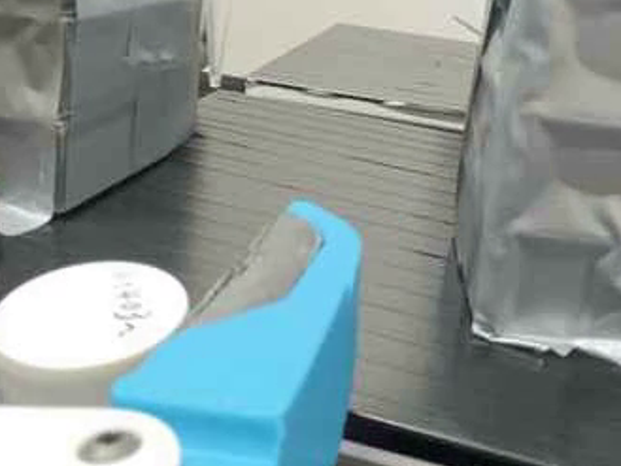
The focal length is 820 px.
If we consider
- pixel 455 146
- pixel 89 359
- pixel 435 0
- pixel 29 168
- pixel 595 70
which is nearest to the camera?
pixel 89 359

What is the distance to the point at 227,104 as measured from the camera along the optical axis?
17.50 inches

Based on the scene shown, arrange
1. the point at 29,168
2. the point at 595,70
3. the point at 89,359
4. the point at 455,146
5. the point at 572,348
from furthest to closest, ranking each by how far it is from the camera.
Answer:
the point at 455,146 → the point at 29,168 → the point at 572,348 → the point at 595,70 → the point at 89,359

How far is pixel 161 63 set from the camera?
0.332 metres

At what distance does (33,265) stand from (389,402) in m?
0.127

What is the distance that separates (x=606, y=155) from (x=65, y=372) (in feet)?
0.492

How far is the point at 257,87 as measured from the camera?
507 mm

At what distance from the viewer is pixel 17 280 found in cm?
26.4

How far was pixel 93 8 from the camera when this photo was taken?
0.283 m

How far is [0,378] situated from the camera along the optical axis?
6.53 inches

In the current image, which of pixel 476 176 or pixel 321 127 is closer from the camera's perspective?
pixel 476 176

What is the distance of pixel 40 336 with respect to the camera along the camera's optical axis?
16.6 cm

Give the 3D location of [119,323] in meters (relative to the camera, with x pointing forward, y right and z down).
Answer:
(0.169, -0.037, 0.017)

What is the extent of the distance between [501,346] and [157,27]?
0.180m

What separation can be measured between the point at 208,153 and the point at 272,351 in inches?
11.58

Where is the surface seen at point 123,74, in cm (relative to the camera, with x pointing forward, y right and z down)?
(31.0, -7.0, -6.0)

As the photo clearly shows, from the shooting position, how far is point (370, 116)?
0.464m

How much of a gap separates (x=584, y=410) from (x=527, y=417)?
0.017 m

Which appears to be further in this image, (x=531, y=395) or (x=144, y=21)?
(x=144, y=21)

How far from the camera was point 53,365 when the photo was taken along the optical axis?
0.159 meters

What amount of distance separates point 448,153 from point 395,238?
10.5 cm

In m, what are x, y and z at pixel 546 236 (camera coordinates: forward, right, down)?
(0.235, 0.068, 0.001)

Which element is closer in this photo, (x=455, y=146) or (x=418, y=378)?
(x=418, y=378)
